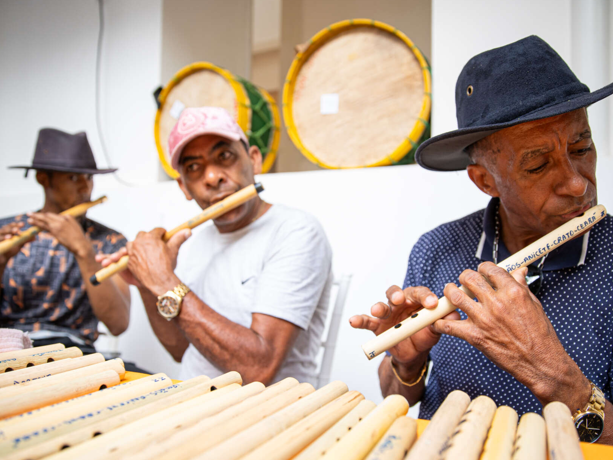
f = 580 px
Please report the distance between the lens and the watch with black face at <590, 417>. Measure in m.
0.77 m
Please report the distance between the lens and the pink bandana cap at <201, 127>. Measure in m.
1.30 m
Please report the distance between the lens and the drum with green netting at <223, 96>. Measure in m.
1.89 m
